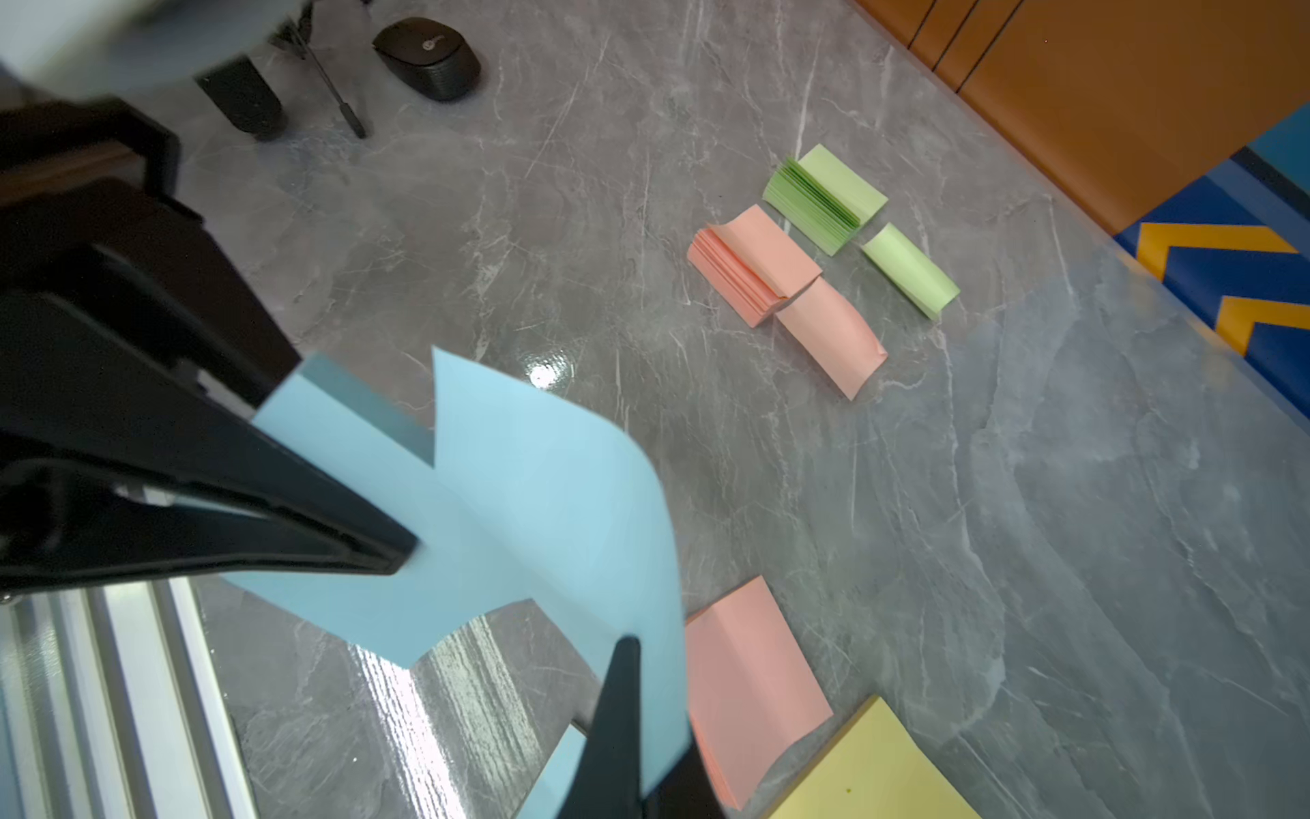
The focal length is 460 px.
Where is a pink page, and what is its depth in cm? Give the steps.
Location: (757, 240)
Edge pixels: (735, 219), (803, 287)
Apparent size = √((803 − 735)² + (287 − 219)²) = 96 px
Physical size ≈ 7.5 cm
Distance = focal length × physical size / apparent size = 460 × 7.5 / 96 = 35.9 cm
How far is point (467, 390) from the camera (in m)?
0.085
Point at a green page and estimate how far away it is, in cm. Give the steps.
Location: (911, 271)
Edge pixels: (876, 235), (946, 305)
Apparent size = √((946 − 876)² + (305 − 235)²) = 99 px
Physical size ≈ 7.5 cm
Distance = focal length × physical size / apparent size = 460 × 7.5 / 99 = 34.8 cm
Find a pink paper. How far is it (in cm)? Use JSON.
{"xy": [757, 703], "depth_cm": 25.3}
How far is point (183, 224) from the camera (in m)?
0.095
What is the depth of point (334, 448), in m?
0.097
